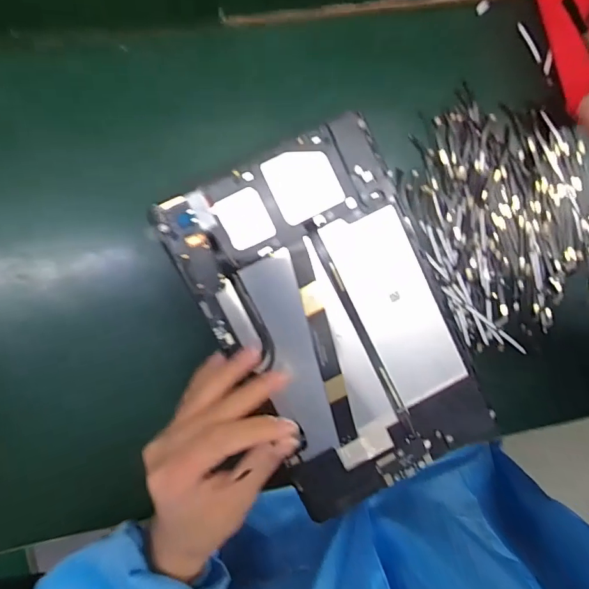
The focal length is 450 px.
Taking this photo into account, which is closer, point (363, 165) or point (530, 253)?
point (363, 165)

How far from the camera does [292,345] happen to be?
30.2 cm

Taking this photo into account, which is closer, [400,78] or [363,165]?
[363,165]

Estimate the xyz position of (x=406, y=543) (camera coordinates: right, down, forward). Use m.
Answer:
(0.086, 0.190, 0.346)

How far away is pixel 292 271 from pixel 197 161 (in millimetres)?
135

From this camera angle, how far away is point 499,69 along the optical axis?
1.196 feet

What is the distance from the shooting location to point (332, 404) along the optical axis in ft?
1.017

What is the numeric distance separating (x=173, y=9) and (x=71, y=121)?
109 millimetres

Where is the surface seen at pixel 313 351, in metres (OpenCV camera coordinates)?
(0.013, 0.038, 0.304)

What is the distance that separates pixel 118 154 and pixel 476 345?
0.324 metres

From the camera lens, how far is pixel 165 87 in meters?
0.339

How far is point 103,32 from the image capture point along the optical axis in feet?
1.041

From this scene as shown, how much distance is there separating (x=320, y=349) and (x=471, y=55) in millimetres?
265

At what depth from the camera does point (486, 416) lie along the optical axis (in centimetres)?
32.0

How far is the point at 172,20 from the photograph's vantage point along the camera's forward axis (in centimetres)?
32.3

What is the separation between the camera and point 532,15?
1.194 feet

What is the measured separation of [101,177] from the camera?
0.355 m

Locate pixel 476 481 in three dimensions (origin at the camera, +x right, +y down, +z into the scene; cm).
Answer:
(18.1, 18.6, 45.1)

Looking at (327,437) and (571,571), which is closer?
(327,437)

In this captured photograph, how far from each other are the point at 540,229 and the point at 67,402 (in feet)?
1.362

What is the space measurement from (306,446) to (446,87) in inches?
11.56
